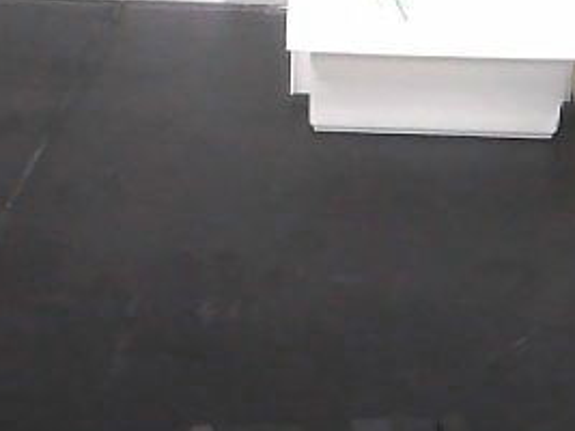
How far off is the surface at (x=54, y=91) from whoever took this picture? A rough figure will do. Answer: I'd estimate 60 cm.
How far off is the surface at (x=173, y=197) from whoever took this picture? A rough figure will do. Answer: I'd estimate 50 cm.
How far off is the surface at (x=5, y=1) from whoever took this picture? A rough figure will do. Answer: I'd estimate 74 cm.
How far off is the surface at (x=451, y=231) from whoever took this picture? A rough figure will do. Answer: I'd estimate 47 cm.
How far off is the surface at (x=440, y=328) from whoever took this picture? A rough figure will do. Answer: I'd estimate 41 cm.
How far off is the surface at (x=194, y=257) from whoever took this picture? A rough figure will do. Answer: I'd estimate 45 cm.
